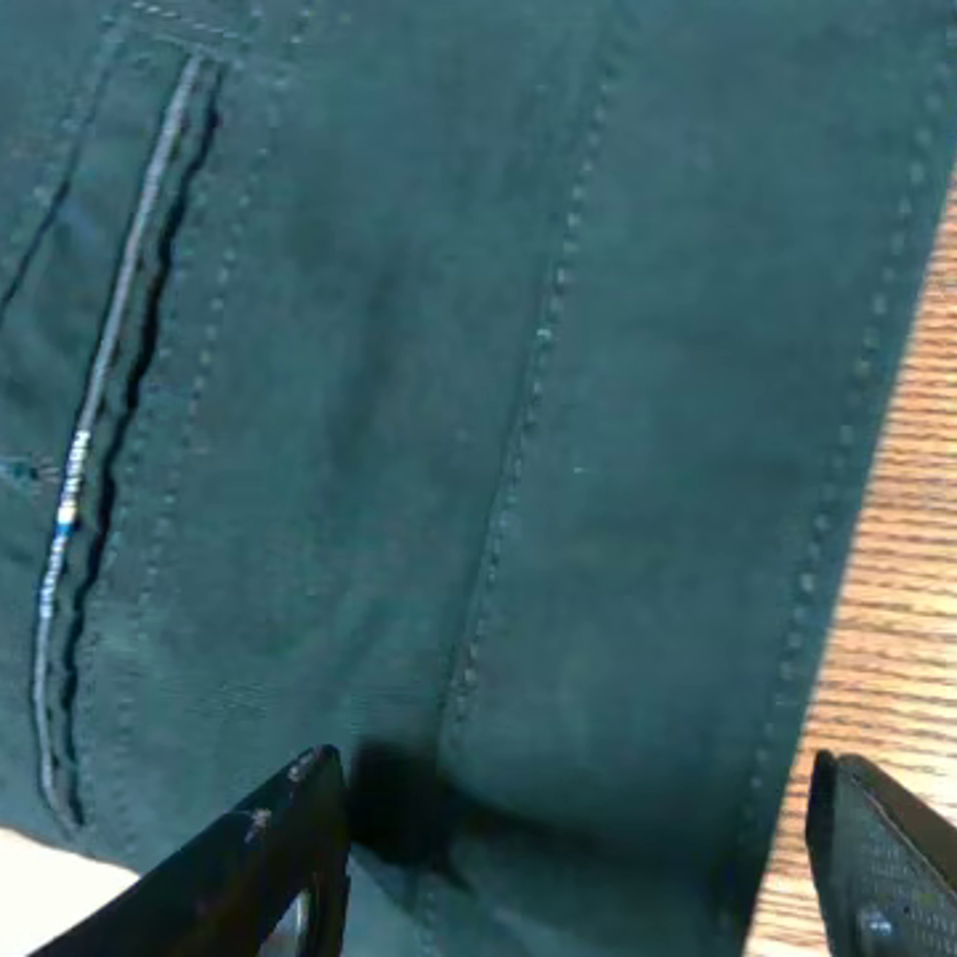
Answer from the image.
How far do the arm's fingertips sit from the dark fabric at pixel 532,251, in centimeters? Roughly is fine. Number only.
6

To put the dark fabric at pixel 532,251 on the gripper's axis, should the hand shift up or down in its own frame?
up

